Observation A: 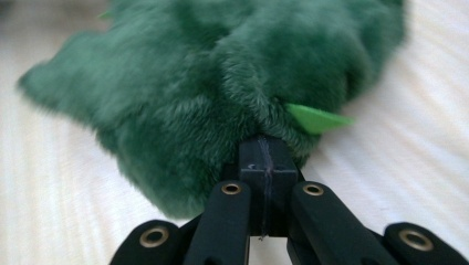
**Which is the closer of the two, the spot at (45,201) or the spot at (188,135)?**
the spot at (188,135)

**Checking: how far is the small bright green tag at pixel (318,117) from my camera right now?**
8.0 cm

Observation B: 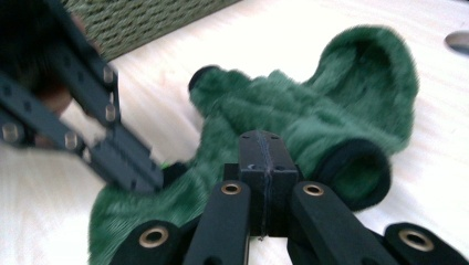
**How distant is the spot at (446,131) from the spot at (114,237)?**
25.9 cm

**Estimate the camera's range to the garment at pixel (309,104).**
17.7 cm

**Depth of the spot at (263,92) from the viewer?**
19.1 cm

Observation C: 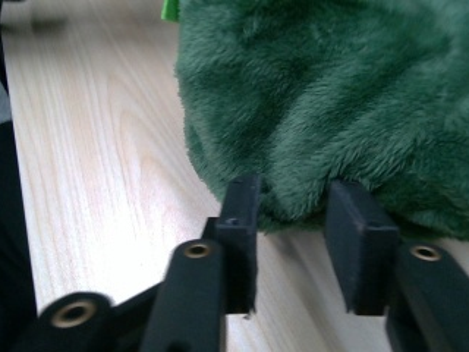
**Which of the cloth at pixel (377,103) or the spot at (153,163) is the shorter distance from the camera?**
the cloth at pixel (377,103)

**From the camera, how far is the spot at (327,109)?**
8.8 cm

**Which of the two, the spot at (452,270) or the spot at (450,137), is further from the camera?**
the spot at (450,137)

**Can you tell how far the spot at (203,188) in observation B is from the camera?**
15.2 cm

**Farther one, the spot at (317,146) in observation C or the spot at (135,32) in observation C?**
the spot at (135,32) in observation C

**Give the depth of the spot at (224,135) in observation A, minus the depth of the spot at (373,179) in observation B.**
-5.3 cm

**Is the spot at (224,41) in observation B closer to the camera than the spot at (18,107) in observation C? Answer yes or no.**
no

